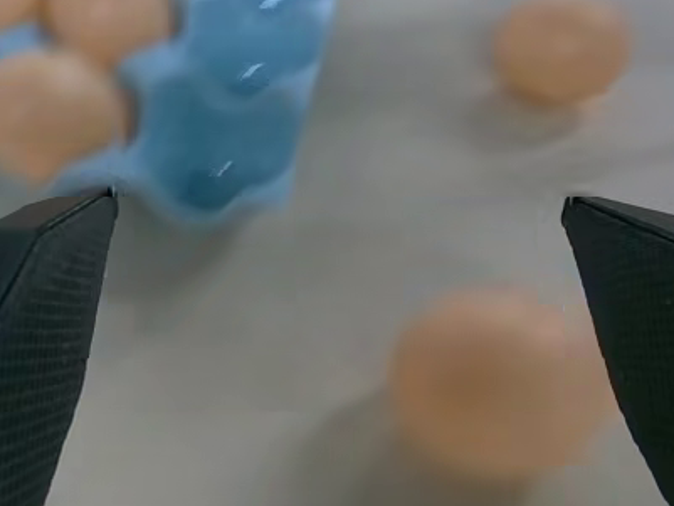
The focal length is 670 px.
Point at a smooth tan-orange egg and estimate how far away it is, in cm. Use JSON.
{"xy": [562, 47], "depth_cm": 22.3}
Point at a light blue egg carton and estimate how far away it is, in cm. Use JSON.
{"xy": [222, 93], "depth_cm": 20.0}
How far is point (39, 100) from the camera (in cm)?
16.8
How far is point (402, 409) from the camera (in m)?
0.131
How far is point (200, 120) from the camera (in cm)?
19.1
